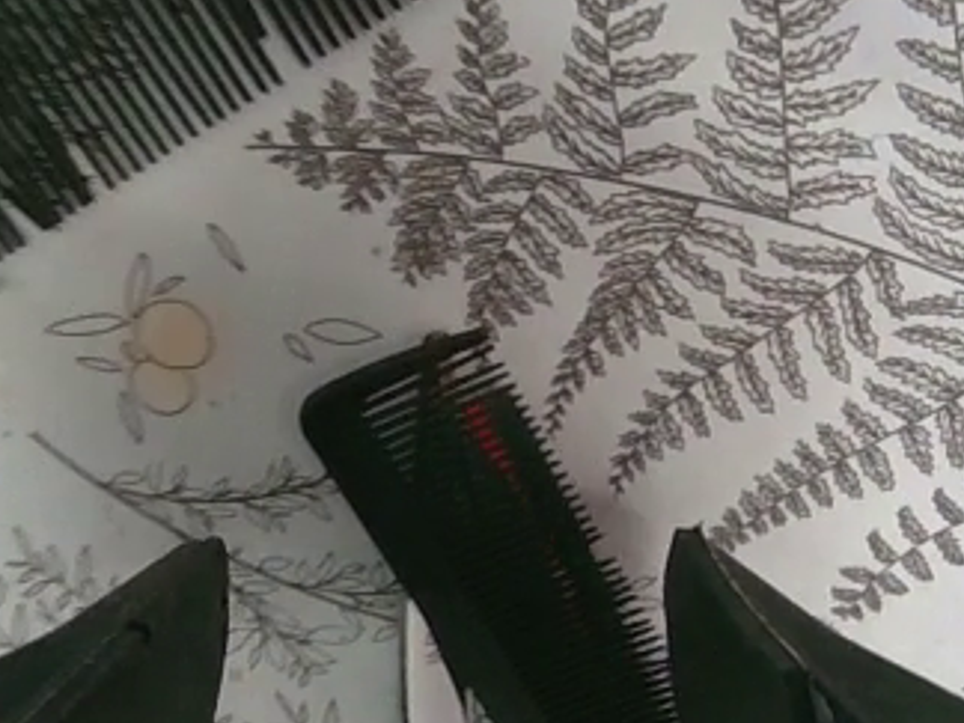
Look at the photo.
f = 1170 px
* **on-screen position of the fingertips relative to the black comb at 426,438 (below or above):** below
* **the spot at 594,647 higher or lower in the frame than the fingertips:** lower
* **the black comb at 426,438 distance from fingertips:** 0.7 in
